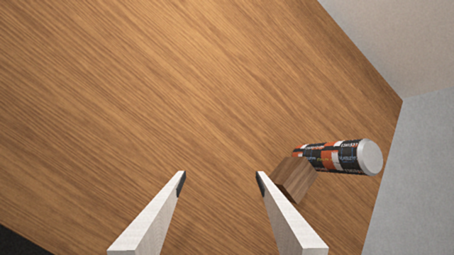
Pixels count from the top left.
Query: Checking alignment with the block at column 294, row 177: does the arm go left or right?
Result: Looks like right.
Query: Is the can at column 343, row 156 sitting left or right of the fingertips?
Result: Easy: right.
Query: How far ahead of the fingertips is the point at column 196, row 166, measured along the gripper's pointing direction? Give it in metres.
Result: Around 0.102 metres to go.
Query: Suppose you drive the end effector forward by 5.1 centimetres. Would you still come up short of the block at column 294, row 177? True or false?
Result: true
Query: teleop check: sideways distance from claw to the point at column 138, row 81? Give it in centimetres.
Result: 13.3 centimetres to the left, roughly.
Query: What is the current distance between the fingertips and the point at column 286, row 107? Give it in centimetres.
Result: It measures 26.0 centimetres.
